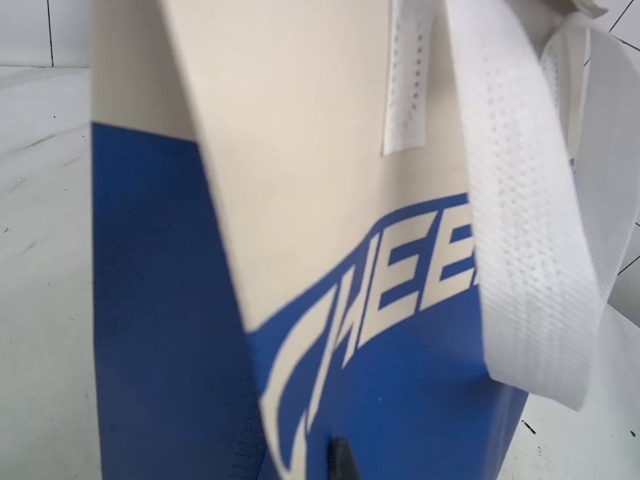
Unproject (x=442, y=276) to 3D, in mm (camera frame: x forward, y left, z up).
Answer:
(114, -37, -10)

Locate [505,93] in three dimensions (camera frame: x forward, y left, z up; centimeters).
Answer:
(7.7, -3.8, 2.8)

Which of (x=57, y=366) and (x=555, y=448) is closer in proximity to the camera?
(x=57, y=366)

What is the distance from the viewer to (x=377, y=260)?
92mm

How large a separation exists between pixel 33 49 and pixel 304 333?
1.780ft

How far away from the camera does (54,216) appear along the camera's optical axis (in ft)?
0.942

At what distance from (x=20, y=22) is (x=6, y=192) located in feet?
0.814

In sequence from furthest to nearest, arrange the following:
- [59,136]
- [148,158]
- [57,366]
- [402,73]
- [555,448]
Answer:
[59,136]
[555,448]
[57,366]
[402,73]
[148,158]

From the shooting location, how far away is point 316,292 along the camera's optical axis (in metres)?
0.071

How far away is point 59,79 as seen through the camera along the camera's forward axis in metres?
0.405

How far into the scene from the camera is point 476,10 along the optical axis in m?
0.075

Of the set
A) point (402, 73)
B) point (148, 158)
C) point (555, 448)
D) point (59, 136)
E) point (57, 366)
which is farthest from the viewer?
point (59, 136)

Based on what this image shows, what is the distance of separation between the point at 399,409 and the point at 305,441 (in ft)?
0.164

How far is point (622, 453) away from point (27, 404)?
47.0cm

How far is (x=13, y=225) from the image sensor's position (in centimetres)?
26.8

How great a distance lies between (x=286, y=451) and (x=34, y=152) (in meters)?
0.366

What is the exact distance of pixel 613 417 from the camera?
1.232 feet

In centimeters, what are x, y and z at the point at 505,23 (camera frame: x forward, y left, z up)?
(7.7, -3.7, 4.1)

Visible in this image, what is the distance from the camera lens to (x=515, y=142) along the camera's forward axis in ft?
0.259

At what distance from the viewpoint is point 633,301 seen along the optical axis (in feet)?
1.853

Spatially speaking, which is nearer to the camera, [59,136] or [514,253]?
[514,253]

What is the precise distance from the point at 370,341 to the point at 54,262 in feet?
0.841

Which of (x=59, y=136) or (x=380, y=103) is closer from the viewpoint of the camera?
(x=380, y=103)
